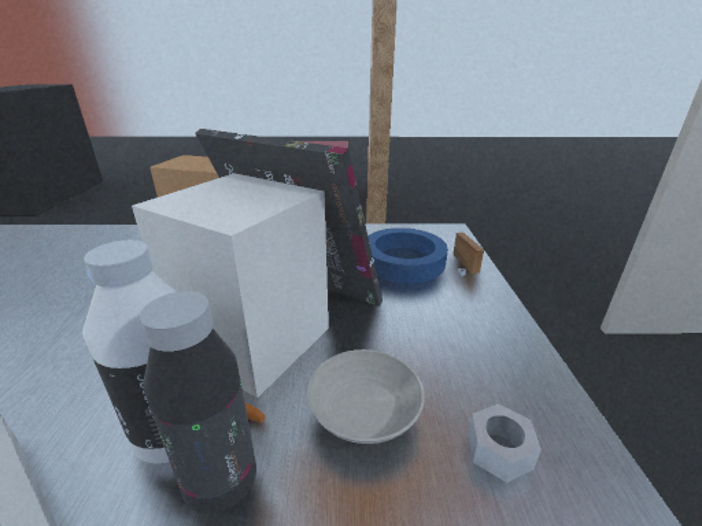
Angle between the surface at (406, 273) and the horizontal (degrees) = 90
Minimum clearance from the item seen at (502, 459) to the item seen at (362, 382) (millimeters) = 33
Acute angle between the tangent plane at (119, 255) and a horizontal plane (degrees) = 1
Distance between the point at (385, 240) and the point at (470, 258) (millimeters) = 114
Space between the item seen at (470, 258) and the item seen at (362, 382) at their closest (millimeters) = 204
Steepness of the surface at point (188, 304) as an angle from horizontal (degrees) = 0
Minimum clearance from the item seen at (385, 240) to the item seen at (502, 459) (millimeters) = 196
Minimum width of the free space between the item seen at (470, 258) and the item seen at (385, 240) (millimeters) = 17
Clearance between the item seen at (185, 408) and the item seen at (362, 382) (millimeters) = 42
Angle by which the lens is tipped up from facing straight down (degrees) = 61
